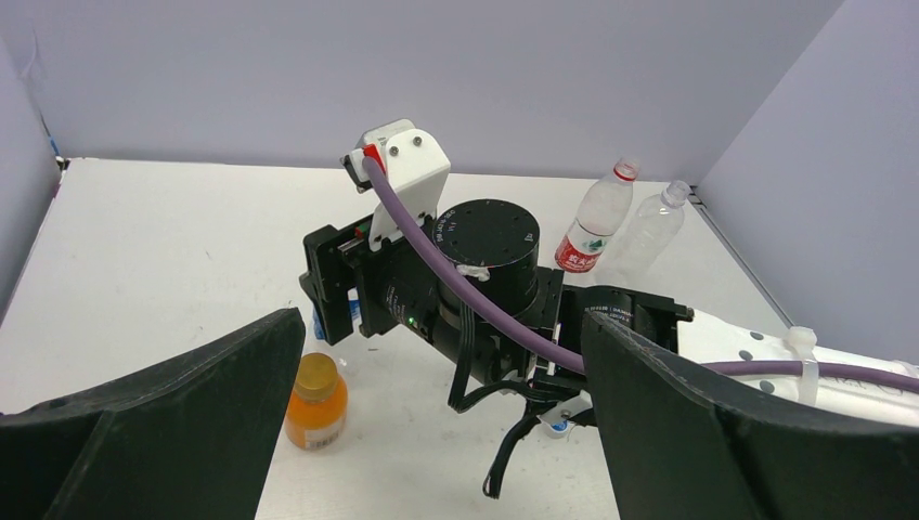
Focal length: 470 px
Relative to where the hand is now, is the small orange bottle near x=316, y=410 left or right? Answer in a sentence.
To bring the tool in line with the small orange bottle near x=316, y=410, nudge it left.
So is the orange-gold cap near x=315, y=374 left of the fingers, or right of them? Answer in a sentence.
Horizontally, the orange-gold cap near x=315, y=374 is offset from the gripper to the left.
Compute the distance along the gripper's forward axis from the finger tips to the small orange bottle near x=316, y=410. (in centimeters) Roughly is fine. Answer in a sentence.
To be level with the small orange bottle near x=316, y=410, the gripper must still advance 9 cm.
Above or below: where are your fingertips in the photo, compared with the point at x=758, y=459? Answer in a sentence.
The fingertips appear above the point at x=758, y=459 in the photo.
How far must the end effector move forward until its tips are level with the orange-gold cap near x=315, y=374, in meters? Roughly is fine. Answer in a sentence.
The approach-axis offset between the TCP and the orange-gold cap near x=315, y=374 is 0.11 m.
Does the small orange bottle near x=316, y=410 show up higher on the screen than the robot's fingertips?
No.
